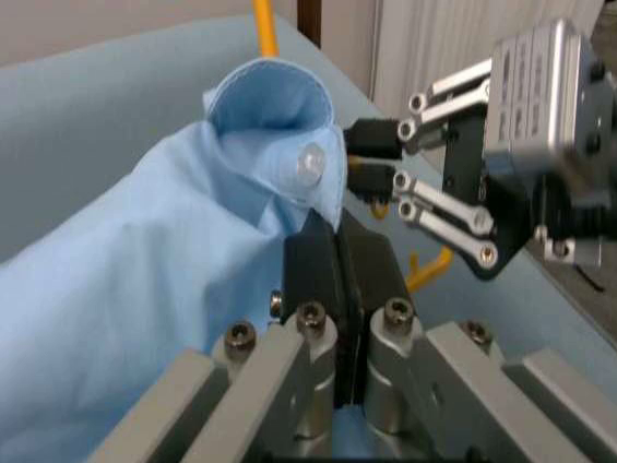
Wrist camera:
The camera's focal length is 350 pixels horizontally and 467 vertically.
[request] does the spot at (359, 36) sit further than 90 inches away from the lens
[reply] No
[request] Tell me the distance from the viewpoint to the spot at (597, 143). Round it.
[reply] It's 6 inches away.
[request] Which one is closer to the lens, the spot at (445, 291) or the spot at (530, 95), in this image?
[reply] The spot at (530, 95) is closer.
[request] At what distance from the camera does the spot at (395, 310) appear? Round it.
[reply] Looks like 4 inches.
[request] I'm trying to tell which is farther from the camera, the spot at (534, 99) or the spot at (520, 189).
[reply] The spot at (520, 189) is further.
